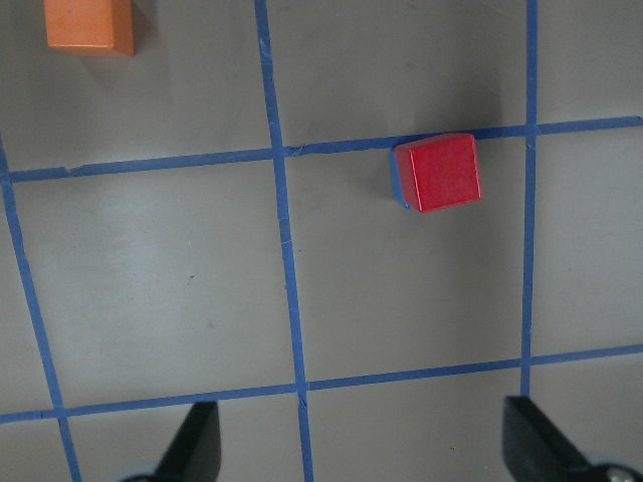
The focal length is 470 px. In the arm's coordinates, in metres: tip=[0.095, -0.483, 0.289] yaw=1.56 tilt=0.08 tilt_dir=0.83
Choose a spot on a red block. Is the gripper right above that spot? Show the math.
Red block: at (438, 172)
Going straight down, the gripper lands at: (318, 251)
Offset right in the picture: about 0.085 m
Offset up in the picture: about 0.076 m
Picture right, in the arm's axes = (cos(yaw), sin(yaw)) = (cos(1.56), sin(1.56)) = (0.011, 1.000)
Picture up, in the arm's axes = (-sin(yaw), cos(yaw)) = (-1.000, 0.011)
Move = offset right * picture right + offset up * picture up = 0.085 * (0.011, 1.000) + 0.076 * (-1.000, 0.011) = (-0.075, 0.086) m
New position = tip + move = (0.095, -0.483) + (-0.075, 0.086) = (0.020, -0.397) m
Length of the move = sqrt((-0.075)^2 + 0.086^2) = 0.114 m
Lined up (within 0.02 m)? 0.114 >= 0.02, so no
